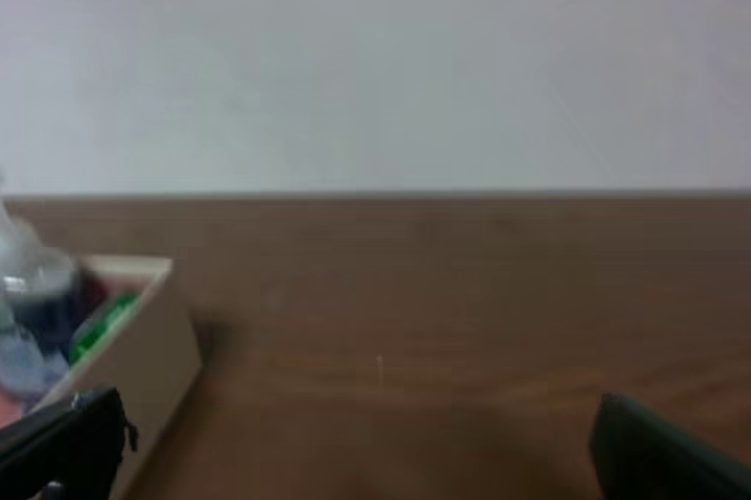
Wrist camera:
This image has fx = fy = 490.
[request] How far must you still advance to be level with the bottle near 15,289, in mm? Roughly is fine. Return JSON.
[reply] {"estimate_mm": 178}
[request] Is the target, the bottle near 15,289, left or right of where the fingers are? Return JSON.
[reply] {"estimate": "left"}
